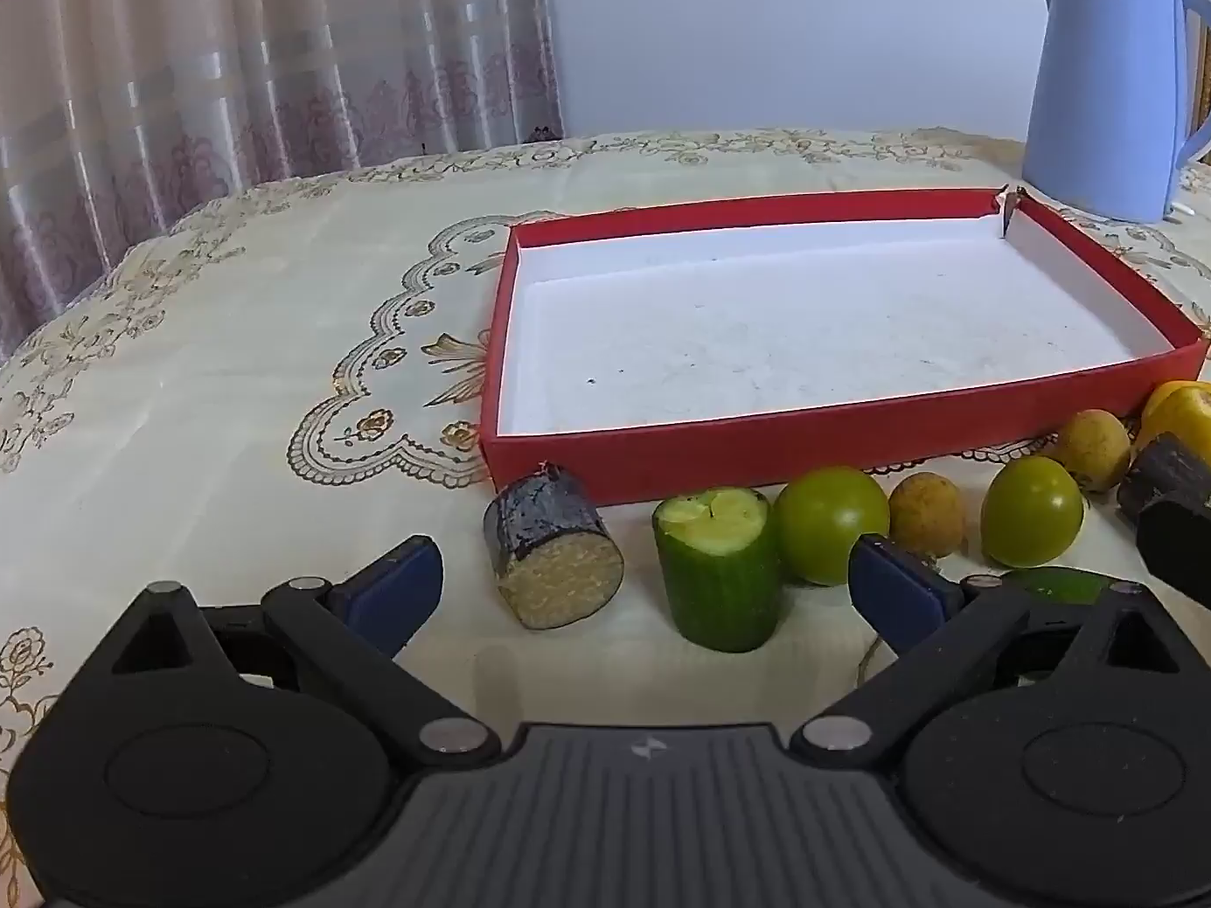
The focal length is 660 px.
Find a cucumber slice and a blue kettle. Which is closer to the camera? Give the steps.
Cucumber slice: at (718, 555), depth ≈ 15.8 cm
Blue kettle: at (1111, 145), depth ≈ 41.7 cm
Comparison: 15.8 < 41.7
Answer: cucumber slice
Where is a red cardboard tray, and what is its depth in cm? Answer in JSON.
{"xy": [747, 343], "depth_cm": 29.5}
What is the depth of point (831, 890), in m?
0.039
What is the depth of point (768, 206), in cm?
35.9
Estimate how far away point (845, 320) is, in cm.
30.6
